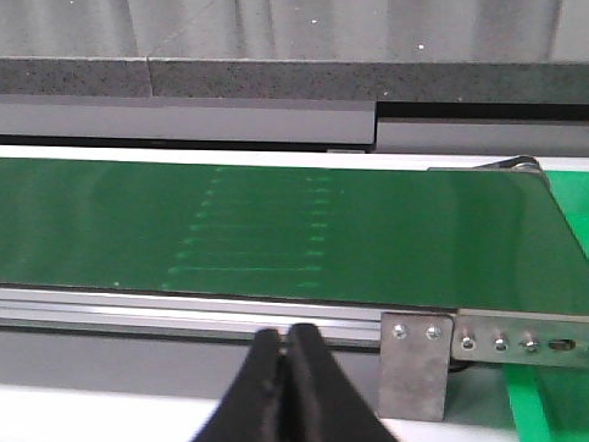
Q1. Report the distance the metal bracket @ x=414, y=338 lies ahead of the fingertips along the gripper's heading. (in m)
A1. It's 0.152 m.

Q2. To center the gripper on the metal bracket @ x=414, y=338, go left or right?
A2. That's right.

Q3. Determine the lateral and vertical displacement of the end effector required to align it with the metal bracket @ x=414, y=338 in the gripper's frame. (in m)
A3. You'd move 0.060 m right and 0.090 m down.

